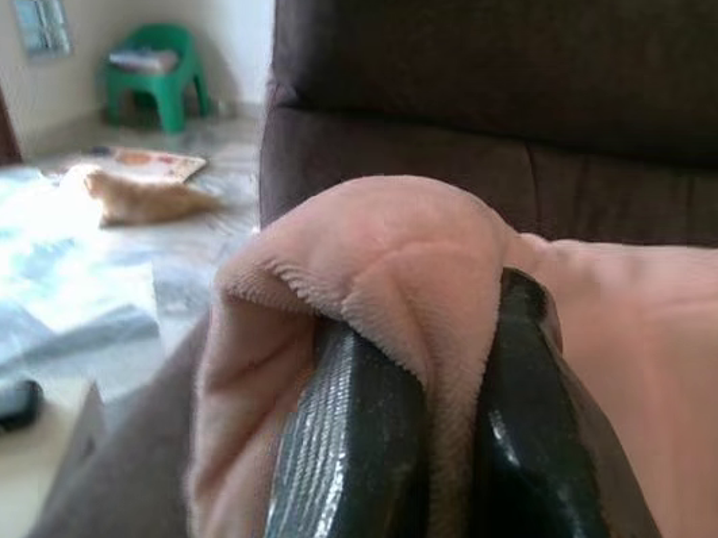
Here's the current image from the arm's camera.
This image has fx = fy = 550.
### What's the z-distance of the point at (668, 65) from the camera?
around 45.2 centimetres

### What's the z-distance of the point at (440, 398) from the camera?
around 6.1 centimetres

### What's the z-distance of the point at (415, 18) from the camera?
around 47.1 centimetres

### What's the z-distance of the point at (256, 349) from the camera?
around 9.3 centimetres

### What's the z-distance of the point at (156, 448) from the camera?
around 39.6 centimetres

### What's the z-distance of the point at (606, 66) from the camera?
around 45.9 centimetres

